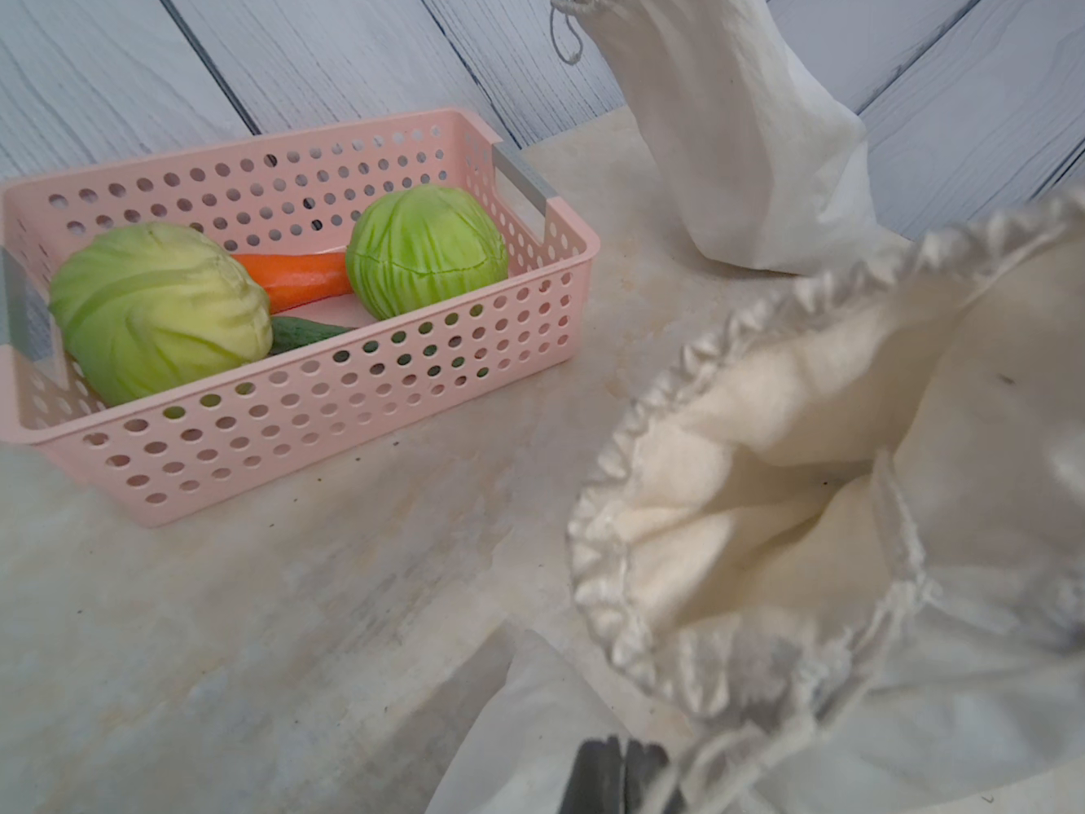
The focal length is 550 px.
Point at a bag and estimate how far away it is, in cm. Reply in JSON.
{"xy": [752, 138], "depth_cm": 34.6}
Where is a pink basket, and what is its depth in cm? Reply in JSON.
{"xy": [176, 450], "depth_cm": 24.9}
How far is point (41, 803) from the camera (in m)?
0.209
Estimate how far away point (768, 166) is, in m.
0.361
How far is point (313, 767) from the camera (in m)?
0.225
